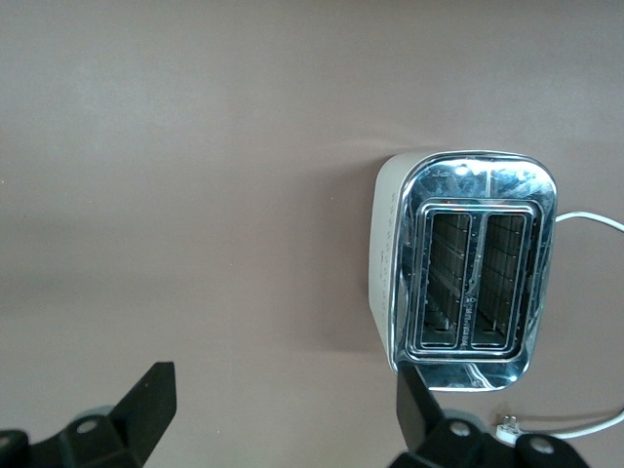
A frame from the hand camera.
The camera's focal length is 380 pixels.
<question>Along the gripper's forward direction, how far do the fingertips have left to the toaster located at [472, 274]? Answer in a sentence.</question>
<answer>Counting only the direction the gripper points, the toaster located at [472, 274] is ahead of the jaw tips by 20.5 centimetres.</answer>
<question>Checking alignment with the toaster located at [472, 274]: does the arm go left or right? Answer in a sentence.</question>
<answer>For alignment with the toaster located at [472, 274], the direction of travel is right.</answer>
